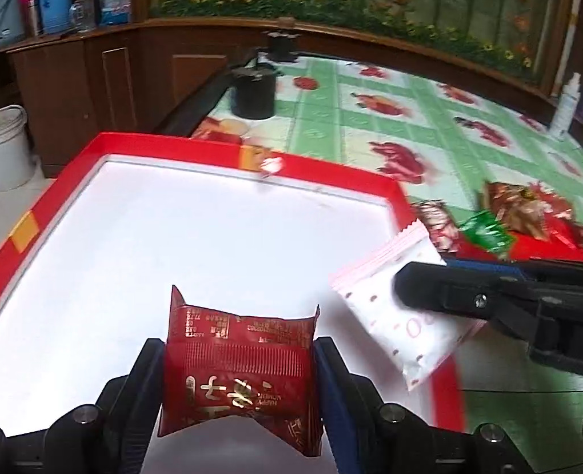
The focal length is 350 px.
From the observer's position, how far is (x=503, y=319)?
3.76 inches

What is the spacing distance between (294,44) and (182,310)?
2.182 feet

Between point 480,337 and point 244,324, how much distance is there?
0.187 m

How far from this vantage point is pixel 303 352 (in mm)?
109

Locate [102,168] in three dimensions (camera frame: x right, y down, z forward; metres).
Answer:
(-0.162, -0.062, 0.272)

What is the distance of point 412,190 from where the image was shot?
338mm

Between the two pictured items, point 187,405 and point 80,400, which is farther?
point 80,400

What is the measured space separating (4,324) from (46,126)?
1.607m

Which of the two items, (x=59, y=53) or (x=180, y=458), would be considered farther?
(x=59, y=53)

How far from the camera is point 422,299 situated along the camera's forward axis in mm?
128

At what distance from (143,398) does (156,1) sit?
1578 millimetres

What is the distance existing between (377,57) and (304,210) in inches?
48.20

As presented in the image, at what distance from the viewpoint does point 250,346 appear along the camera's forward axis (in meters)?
0.102

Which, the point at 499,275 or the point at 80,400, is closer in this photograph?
the point at 499,275

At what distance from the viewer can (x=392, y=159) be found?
1.245 feet

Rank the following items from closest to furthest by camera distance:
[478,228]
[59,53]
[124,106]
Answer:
[478,228] < [59,53] < [124,106]

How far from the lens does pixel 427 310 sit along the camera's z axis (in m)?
0.135

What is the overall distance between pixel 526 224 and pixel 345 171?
0.649ft

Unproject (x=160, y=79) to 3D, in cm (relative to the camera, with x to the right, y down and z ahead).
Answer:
(-54.0, -69.0, 133.8)

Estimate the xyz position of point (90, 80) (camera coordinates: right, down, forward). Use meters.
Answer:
(-0.799, -0.662, 1.178)

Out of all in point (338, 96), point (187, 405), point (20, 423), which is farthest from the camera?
point (338, 96)

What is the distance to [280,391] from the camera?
0.318ft

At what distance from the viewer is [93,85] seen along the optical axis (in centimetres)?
119.9
